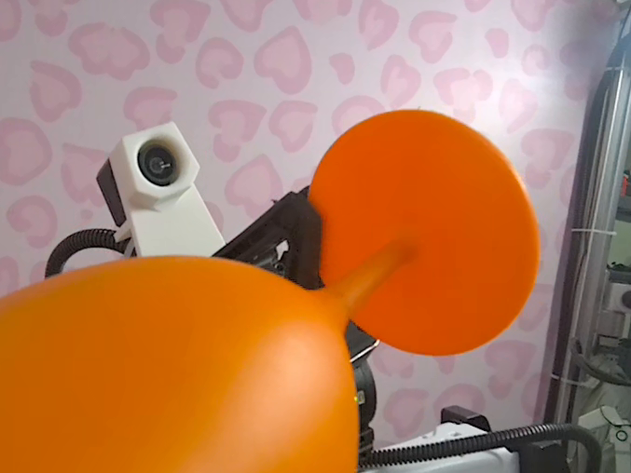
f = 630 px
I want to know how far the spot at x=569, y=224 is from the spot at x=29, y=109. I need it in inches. 27.8 in
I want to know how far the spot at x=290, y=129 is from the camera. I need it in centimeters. 80.0 cm
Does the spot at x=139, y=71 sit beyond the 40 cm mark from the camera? yes
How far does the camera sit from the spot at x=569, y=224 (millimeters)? 897 mm
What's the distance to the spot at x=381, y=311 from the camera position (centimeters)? 20.8 cm
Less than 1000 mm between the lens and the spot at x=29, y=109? yes
